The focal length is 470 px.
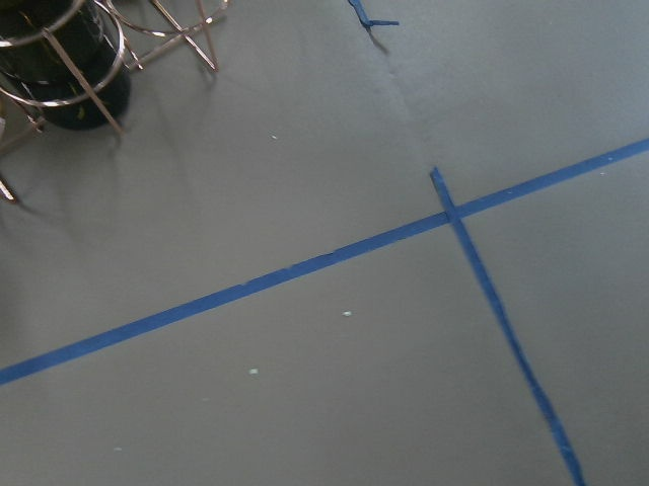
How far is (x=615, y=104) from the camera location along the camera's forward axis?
0.392m

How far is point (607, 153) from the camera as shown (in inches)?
15.02

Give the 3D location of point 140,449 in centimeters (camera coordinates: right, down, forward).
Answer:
(-12.5, 13.8, 32.0)

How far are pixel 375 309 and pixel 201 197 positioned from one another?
157 mm

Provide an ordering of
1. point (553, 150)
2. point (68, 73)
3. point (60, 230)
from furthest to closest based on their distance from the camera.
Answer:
point (553, 150) > point (60, 230) > point (68, 73)

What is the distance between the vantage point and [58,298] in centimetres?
34.1

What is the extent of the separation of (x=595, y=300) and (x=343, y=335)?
0.627 ft

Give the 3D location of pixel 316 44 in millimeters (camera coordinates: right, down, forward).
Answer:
(-7, -170, 398)

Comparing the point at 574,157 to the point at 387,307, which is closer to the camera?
the point at 387,307

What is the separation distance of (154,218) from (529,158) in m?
0.298

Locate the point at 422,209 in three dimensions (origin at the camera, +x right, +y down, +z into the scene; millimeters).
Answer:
(75, -29, 366)

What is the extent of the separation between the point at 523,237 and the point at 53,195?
14.18 inches

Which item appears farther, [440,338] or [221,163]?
[221,163]

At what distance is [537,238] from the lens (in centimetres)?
36.2

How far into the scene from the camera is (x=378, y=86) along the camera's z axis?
390 millimetres

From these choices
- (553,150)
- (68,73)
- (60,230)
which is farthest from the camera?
(553,150)

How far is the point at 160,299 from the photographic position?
1.128ft

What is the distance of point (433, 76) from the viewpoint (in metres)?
0.394

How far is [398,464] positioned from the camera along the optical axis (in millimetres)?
322

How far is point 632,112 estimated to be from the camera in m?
0.391

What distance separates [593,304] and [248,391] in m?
0.261

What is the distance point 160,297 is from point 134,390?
67 mm

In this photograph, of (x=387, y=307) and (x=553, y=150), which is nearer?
(x=387, y=307)
